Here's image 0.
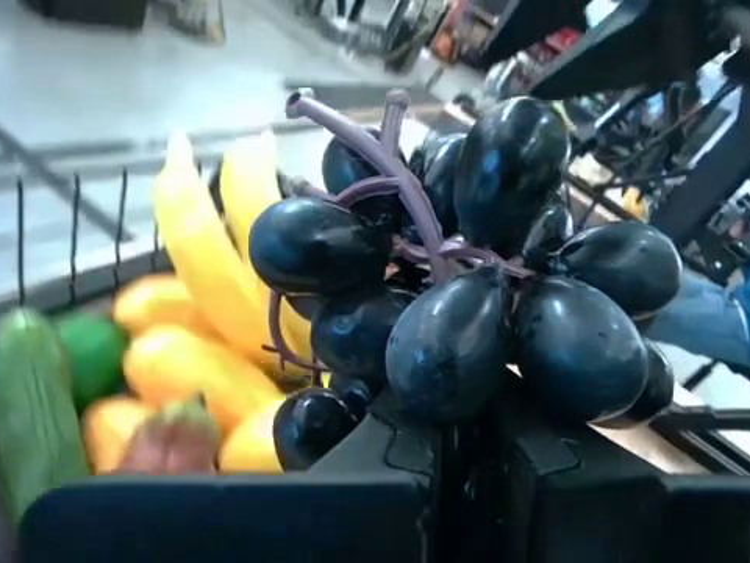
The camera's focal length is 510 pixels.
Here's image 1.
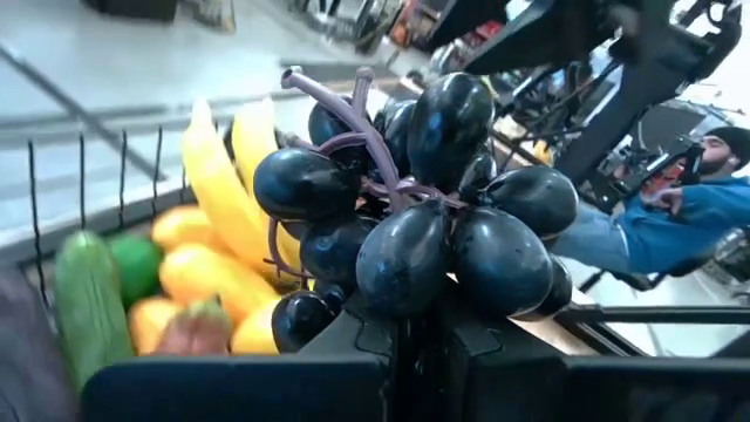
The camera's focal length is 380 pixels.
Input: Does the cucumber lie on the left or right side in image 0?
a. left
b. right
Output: a. left
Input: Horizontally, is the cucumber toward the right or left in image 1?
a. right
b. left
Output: b. left
